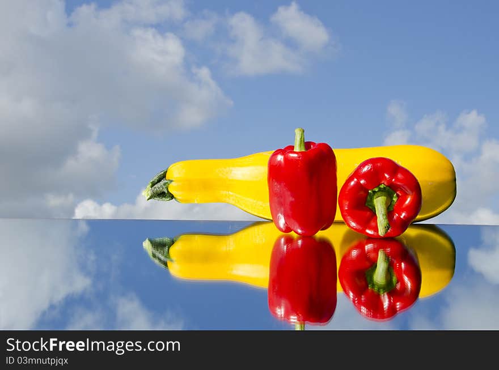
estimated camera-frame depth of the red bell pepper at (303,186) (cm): 83
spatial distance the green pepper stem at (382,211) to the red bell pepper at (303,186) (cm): 9
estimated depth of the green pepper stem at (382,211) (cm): 81
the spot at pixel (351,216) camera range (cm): 84
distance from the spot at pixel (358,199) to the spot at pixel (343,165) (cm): 12
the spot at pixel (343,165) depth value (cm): 95
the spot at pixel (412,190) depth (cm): 83
